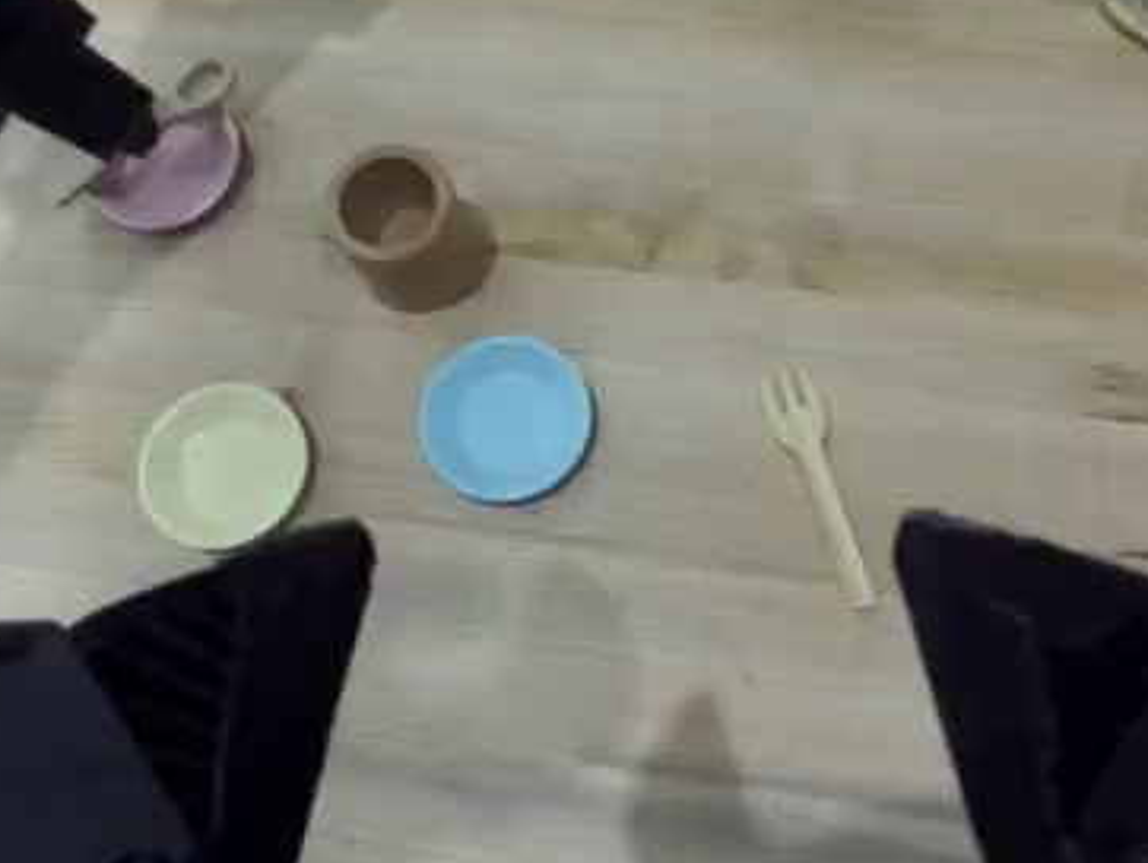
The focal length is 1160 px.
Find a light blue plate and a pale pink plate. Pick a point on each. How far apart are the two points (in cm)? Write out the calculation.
Light blue plate: pixel (505, 407), depth: about 53.2 cm
Pale pink plate: pixel (160, 188), depth: about 58.3 cm
Offset across the image: about 21.1 cm
Depth offset = 58.3 - 53.2 = 5.1 cm
Straight-line distance = sqrt(offset across the image^2 + depth offset^2) = sqrt(21.1^2 + 5.1^2) = 21.7 cm
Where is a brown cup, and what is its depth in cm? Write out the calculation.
Location: (413, 239)
Edges: (350, 162), (464, 298)
Apparent size = sqrt((464 - 350)^2 + (298 - 162)^2) = 177 px
Real size: about 7.9 cm
Depth = focal length * real size / apparent size = 1160 * 7.9 / 177 = 51.8 cm
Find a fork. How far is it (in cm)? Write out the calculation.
Location: (794, 410)
Edges: (779, 371), (872, 604)
Apparent size = sqrt((872 - 779)^2 + (604 - 371)^2) = 251 px
Real size: about 11.2 cm
Depth = focal length * real size / apparent size = 1160 * 11.2 / 251 = 51.8 cm
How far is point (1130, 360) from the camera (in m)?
0.514
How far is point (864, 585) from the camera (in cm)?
49.3
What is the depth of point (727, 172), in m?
0.560
